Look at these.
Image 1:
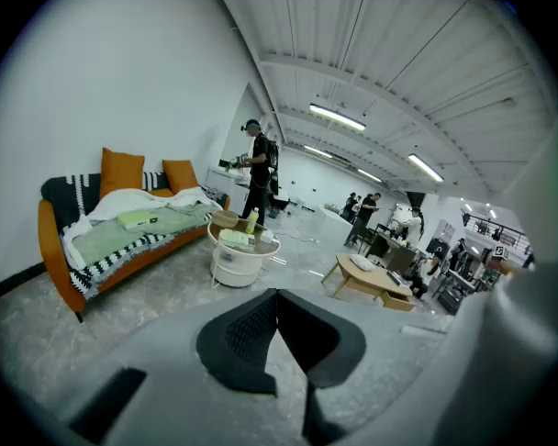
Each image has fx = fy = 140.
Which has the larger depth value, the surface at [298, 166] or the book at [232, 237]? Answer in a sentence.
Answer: Of the surface at [298, 166] and the book at [232, 237], the one farther from the camera is the surface at [298, 166].
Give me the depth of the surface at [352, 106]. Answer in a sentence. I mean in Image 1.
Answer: The distance between the camera and the surface at [352, 106] comes out to 6.9 ft.
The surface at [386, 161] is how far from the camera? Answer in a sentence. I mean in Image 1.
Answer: The surface at [386, 161] lies at roughly 12.4 ft from the camera.
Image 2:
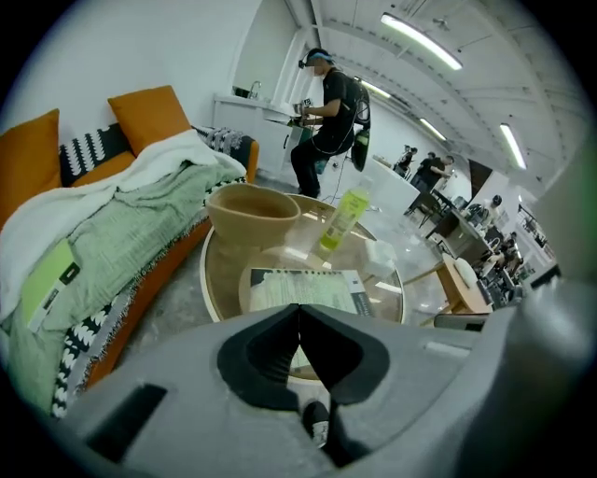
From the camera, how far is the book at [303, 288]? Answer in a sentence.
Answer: The range from the camera to the book at [303, 288] is 0.8 ft.
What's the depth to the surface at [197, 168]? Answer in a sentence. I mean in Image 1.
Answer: The range from the camera to the surface at [197, 168] is 5.7 ft.
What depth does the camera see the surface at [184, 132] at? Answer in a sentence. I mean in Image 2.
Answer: Along the camera's viewing axis, the surface at [184, 132] is 1.8 ft out.
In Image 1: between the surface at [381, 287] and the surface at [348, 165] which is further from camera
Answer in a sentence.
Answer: Of the surface at [381, 287] and the surface at [348, 165], the more distant from the viewpoint is the surface at [348, 165].
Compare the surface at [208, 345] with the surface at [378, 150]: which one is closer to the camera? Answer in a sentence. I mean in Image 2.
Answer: Of the two, the surface at [208, 345] and the surface at [378, 150], the one nearest the camera is the surface at [208, 345].
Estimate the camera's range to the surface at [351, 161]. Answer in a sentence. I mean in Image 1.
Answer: The surface at [351, 161] has a depth from the camera of 15.6 ft.
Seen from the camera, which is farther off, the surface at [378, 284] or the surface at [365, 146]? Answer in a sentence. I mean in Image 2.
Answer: Of the two, the surface at [378, 284] and the surface at [365, 146], the farther is the surface at [365, 146].
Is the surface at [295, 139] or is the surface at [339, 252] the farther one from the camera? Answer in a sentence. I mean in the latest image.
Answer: Between the surface at [295, 139] and the surface at [339, 252], the more distant from the lens is the surface at [295, 139].
